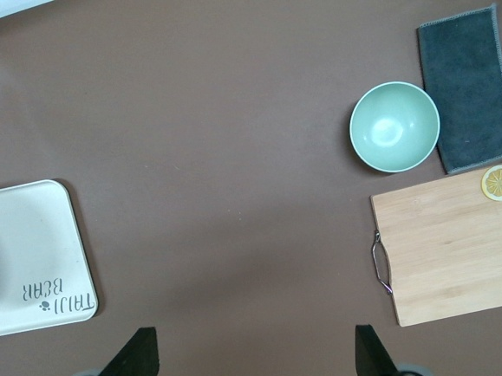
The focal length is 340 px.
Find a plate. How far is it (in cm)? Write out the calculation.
Position in the image: (47, 288)
Edge pixels: (24, 184), (50, 326)
Span in pixels = sqrt((50 - 24)**2 + (326 - 184)**2) = 144 px
Actual span ~ 26.8 cm
Depth = focal length * actual span / span in pixels = 340 * 26.8 / 144 = 63.3 cm
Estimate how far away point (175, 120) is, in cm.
57.1
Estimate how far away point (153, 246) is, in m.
0.60
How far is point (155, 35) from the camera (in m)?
0.56
